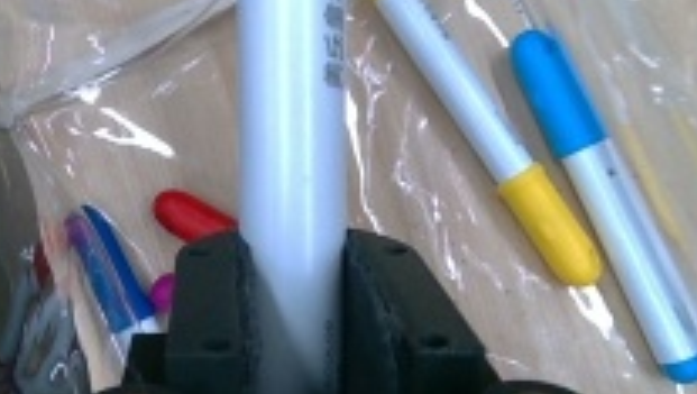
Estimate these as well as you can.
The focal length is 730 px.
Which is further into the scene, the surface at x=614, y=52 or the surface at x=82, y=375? The surface at x=614, y=52
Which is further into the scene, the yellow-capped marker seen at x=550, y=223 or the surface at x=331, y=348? The yellow-capped marker seen at x=550, y=223
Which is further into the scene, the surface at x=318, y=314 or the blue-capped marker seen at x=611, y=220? The blue-capped marker seen at x=611, y=220
